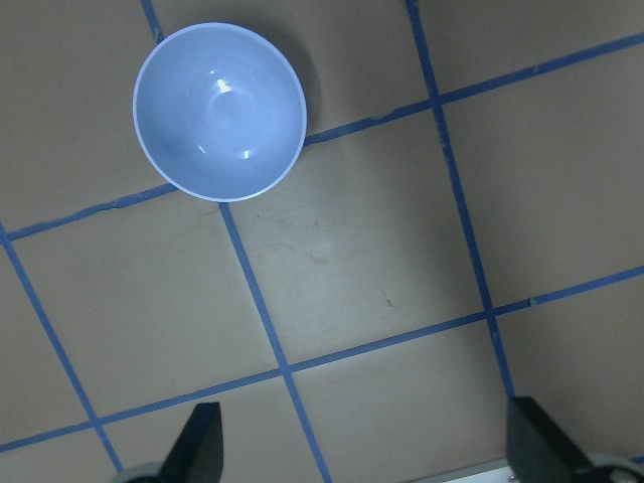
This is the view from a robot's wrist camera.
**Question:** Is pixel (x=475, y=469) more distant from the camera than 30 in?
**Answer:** no

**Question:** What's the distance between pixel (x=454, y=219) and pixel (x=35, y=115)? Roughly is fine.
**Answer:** 18 in

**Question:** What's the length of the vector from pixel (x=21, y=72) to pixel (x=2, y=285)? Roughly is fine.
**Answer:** 9 in

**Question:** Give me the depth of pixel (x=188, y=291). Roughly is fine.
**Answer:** 20 in

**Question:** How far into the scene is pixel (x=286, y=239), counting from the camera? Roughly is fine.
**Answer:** 20 in

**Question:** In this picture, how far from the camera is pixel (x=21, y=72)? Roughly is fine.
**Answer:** 18 in

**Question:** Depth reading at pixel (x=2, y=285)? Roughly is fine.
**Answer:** 20 in

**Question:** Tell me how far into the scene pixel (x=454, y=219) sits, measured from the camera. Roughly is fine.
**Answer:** 20 in

